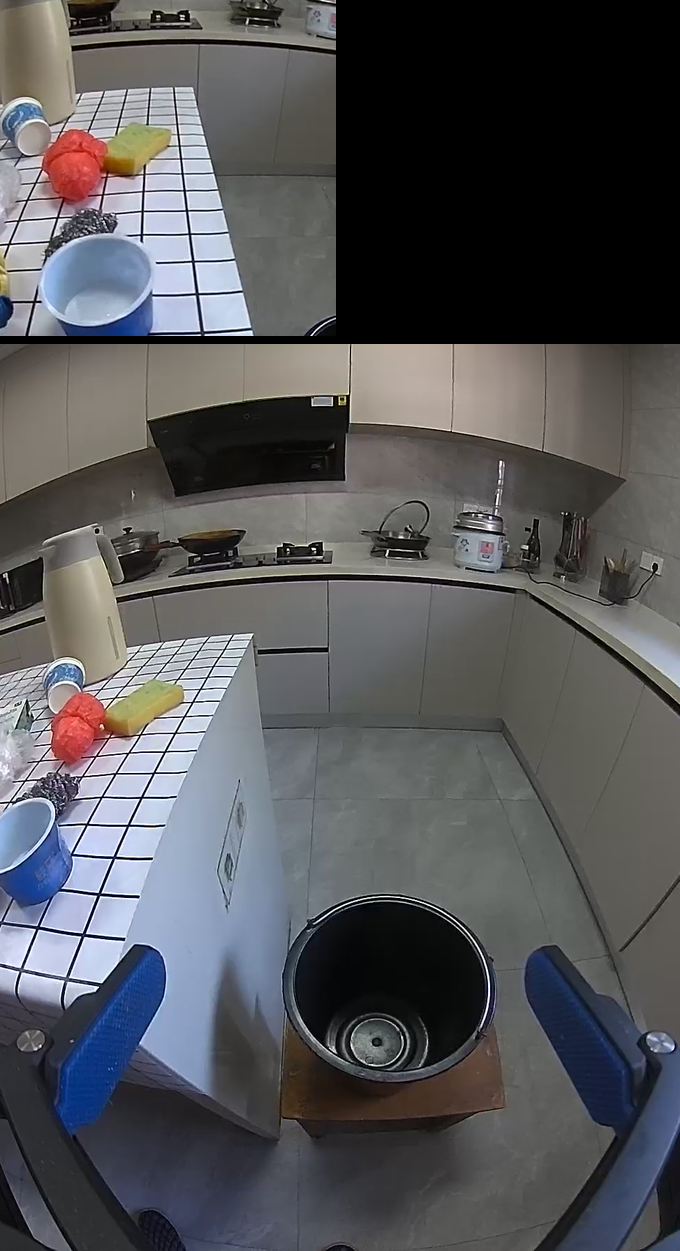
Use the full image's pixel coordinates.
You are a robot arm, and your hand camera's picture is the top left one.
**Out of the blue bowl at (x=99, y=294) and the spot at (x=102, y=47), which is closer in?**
the blue bowl at (x=99, y=294)

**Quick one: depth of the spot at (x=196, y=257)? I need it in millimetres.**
328 millimetres

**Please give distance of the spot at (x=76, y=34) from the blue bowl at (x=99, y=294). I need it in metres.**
1.736 metres

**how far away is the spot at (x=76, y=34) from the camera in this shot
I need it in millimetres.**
1786 millimetres

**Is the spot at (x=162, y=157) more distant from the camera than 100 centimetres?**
no

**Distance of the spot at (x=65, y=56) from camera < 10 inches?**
no

